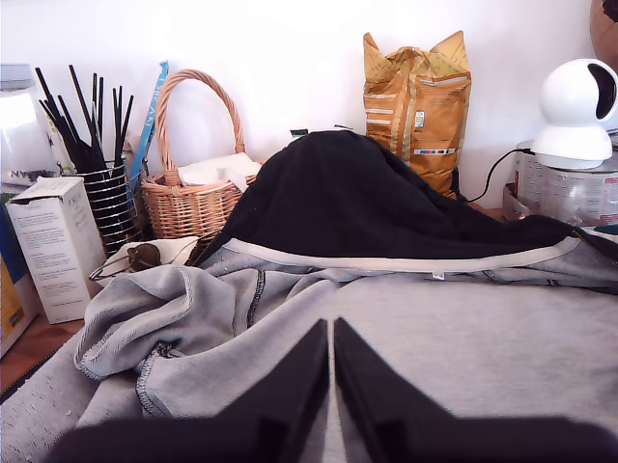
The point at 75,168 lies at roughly 56.7 centimetres from the camera.
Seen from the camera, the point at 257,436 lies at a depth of 5.5 centimetres.
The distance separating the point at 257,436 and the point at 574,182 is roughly 56.5 centimetres.
